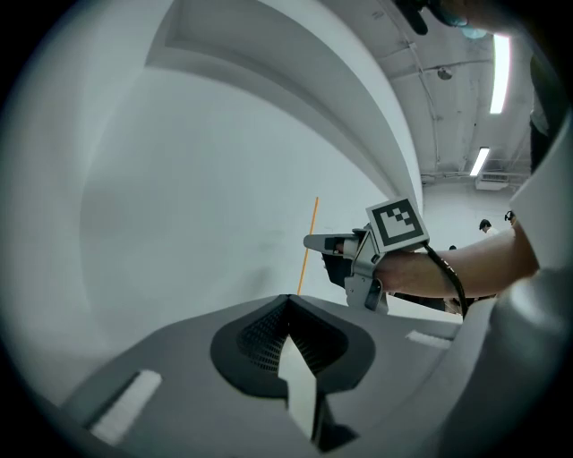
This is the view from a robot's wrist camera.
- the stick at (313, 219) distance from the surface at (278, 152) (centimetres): 19
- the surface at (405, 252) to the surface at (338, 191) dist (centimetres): 33
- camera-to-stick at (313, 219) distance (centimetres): 36
